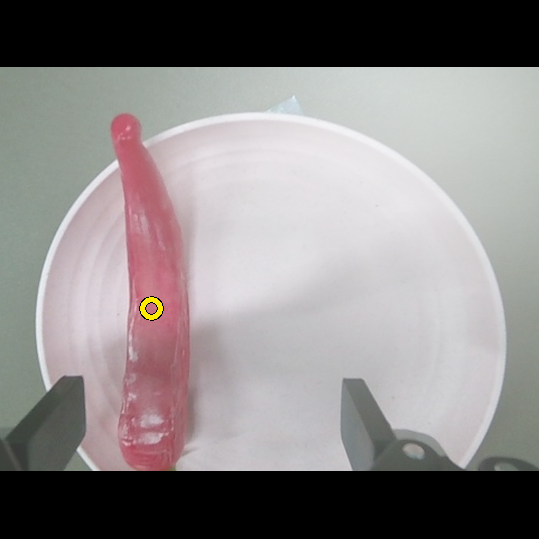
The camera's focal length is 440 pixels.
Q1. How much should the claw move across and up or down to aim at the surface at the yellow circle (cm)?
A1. Left: 2.8 cm, up: 2.5 cm

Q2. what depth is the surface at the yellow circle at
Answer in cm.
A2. About 18.2 cm

